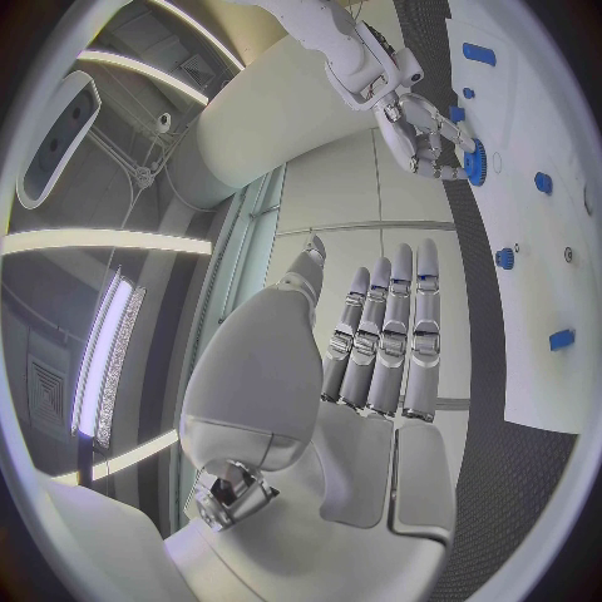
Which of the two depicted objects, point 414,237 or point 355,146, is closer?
point 414,237

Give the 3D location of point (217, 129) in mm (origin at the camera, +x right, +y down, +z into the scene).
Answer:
(-658, -1065, 939)

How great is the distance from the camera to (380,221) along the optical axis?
3.211 feet

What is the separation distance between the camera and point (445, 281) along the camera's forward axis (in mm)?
746

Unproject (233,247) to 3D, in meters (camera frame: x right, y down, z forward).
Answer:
(-0.845, -0.539, 1.909)

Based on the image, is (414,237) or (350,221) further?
(350,221)

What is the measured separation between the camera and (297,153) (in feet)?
3.932

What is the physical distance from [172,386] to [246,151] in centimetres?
196.3

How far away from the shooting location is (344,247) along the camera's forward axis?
1.056m

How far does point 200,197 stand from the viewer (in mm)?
1474

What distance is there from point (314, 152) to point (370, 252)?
3.463ft

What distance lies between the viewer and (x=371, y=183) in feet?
3.475

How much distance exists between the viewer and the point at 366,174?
1090 mm

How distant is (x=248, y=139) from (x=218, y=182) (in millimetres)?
514

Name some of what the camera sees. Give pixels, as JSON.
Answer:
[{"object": "gear", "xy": [475, 164]}]

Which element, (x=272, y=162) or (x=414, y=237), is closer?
(x=414, y=237)

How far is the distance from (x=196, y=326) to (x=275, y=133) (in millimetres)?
1584

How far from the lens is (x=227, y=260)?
1.856 meters
